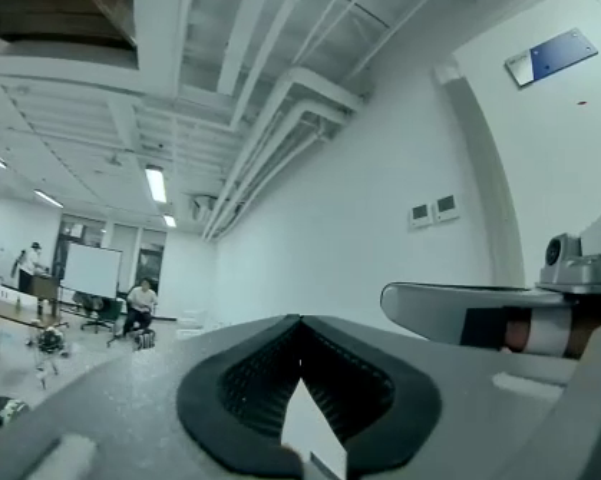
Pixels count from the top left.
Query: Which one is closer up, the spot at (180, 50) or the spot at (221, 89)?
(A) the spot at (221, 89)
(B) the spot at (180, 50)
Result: B
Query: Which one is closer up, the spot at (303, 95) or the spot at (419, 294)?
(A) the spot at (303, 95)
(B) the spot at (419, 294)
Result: B
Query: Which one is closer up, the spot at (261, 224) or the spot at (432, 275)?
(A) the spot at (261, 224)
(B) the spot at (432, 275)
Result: B
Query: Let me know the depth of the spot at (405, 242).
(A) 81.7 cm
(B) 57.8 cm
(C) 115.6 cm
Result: A
